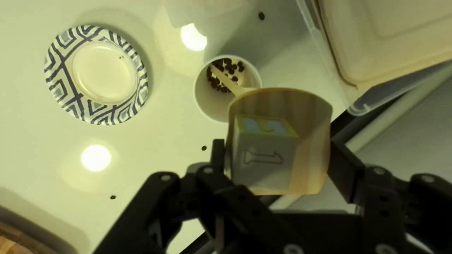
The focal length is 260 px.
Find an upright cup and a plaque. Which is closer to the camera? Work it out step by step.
Upright cup: pixel (212, 102), depth ≈ 37.7 cm
Plaque: pixel (314, 140), depth ≈ 15.9 cm
Compare the depths: 15.9 < 37.7
Closer: plaque
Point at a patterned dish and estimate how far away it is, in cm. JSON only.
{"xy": [66, 85], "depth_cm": 41.0}
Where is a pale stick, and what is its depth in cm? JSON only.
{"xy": [224, 77], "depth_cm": 39.8}
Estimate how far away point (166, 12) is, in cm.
38.7
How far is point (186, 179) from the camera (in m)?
0.12
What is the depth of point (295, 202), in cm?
54.2
